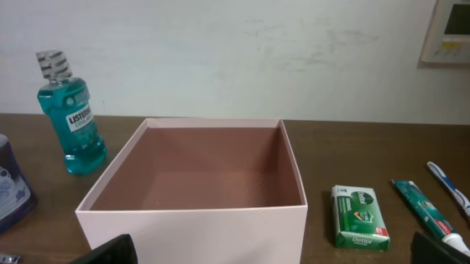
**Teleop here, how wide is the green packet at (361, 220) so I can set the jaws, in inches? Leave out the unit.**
2.2

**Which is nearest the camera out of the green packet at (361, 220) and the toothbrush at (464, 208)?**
green packet

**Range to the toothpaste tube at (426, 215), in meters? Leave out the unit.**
0.337

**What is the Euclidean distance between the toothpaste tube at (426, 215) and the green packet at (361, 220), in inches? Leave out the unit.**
3.7

